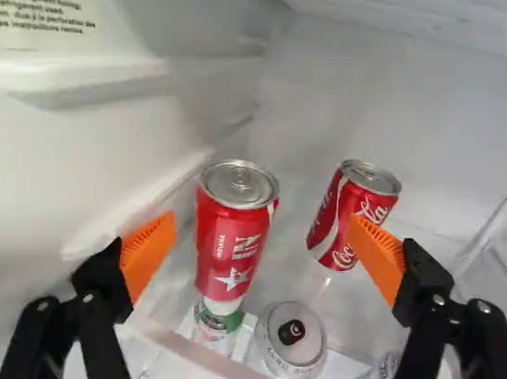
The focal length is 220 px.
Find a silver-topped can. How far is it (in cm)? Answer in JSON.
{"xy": [292, 339], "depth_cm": 18.2}
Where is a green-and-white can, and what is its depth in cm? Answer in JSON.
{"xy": [217, 324], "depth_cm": 21.5}
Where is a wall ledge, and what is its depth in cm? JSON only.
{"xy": [82, 75], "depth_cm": 8.7}
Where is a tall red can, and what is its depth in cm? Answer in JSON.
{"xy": [229, 245], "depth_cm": 14.2}
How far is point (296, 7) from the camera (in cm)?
25.0
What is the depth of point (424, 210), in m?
0.327
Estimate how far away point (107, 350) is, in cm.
8.1
